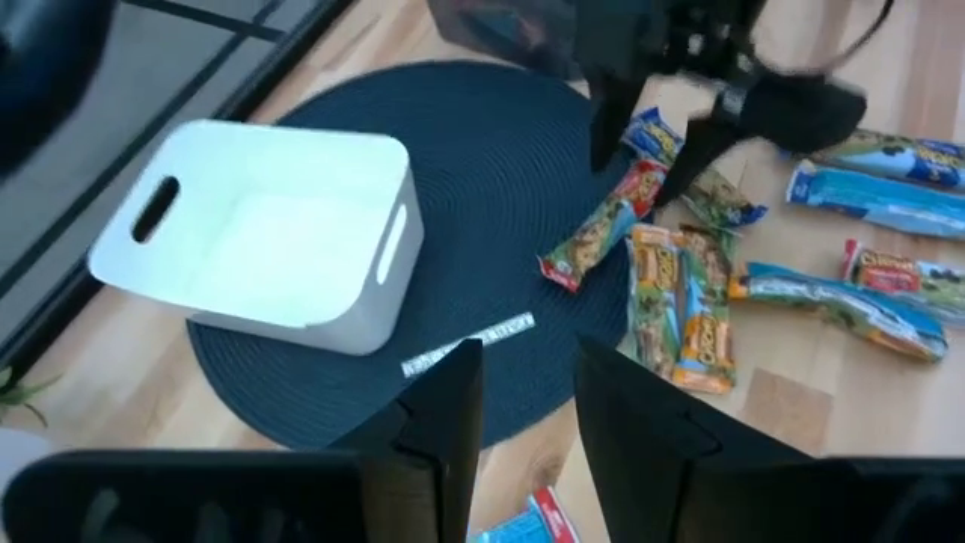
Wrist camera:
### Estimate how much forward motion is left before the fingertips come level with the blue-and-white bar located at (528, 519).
Looks like 11.6 centimetres.

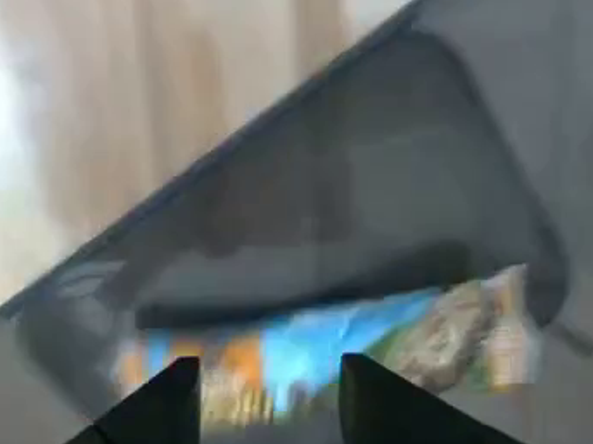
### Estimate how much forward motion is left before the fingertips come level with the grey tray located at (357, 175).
Looks like 9.3 centimetres.

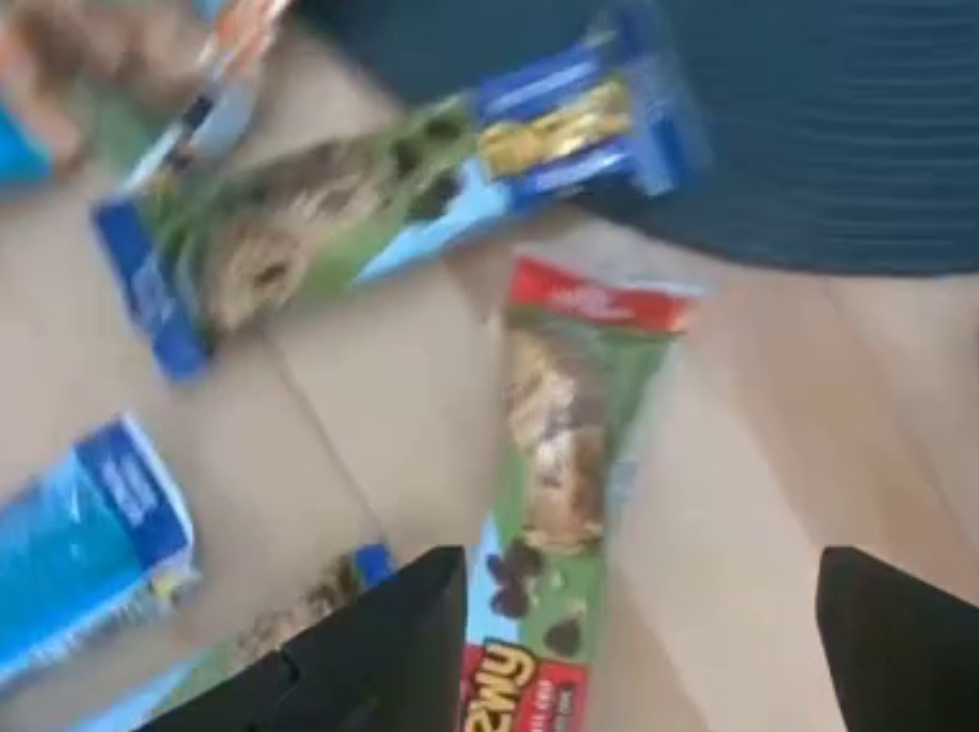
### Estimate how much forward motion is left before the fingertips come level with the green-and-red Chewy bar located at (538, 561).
Looks like 6.3 centimetres.

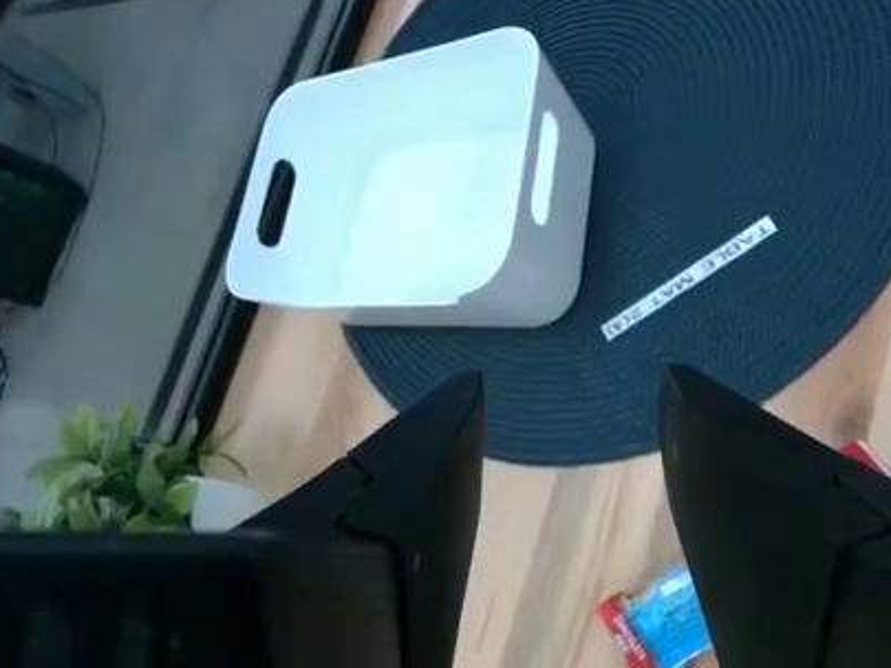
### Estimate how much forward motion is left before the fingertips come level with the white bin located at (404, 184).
Looks like 36.0 centimetres.

